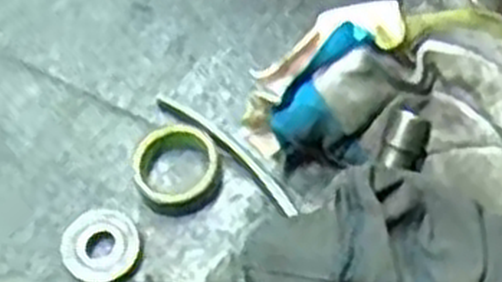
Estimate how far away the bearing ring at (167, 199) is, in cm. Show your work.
Endpoints: (131, 168), (221, 168)
Physical span ≈ 4.3 cm
Apparent span = 221 - 131 = 90 px
Focal length ≈ 960 px
Depth = focal length · physical span / apparent span = 960 · 4.3 / 90 = 45.9 cm
